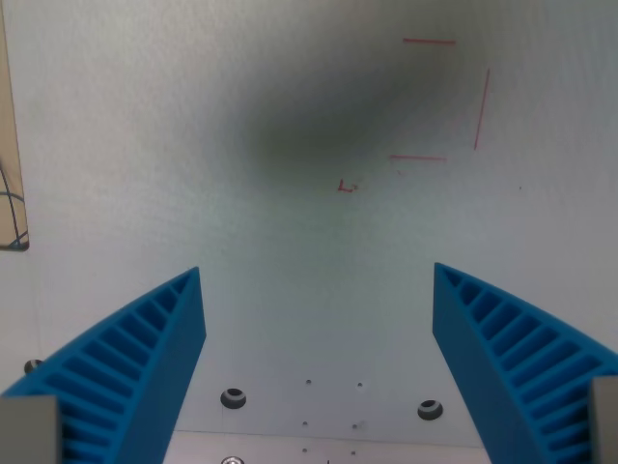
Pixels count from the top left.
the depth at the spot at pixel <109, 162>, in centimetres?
35cm from the camera.
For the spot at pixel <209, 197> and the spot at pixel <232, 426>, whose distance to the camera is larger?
Probably the spot at pixel <232, 426>.
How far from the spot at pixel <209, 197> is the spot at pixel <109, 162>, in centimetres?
It's about 6cm.
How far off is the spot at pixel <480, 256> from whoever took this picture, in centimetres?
38cm or so.
